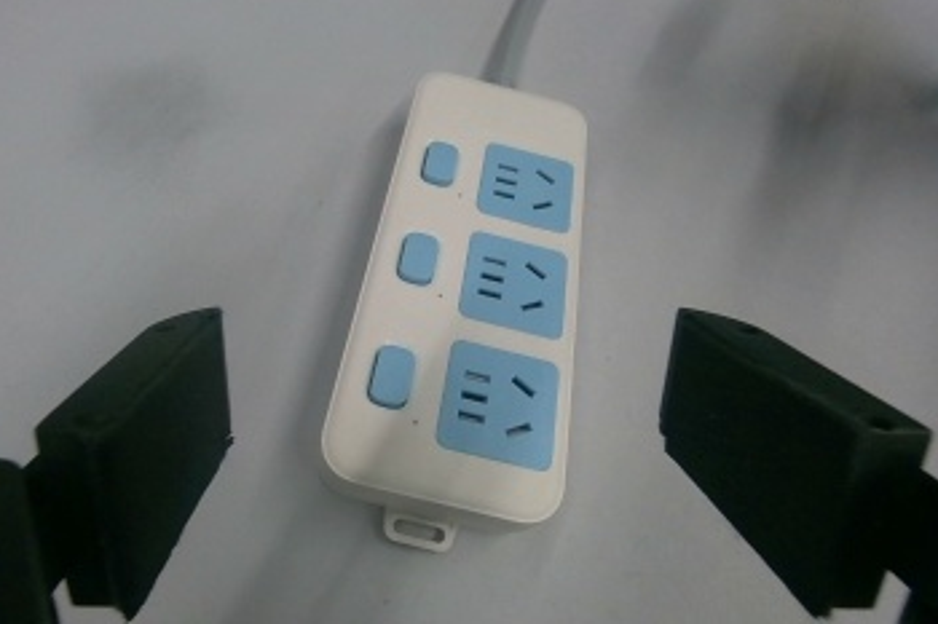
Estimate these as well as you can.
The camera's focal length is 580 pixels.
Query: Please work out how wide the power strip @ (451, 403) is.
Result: 6.8 cm.
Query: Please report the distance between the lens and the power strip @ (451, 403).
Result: 17.2 cm.
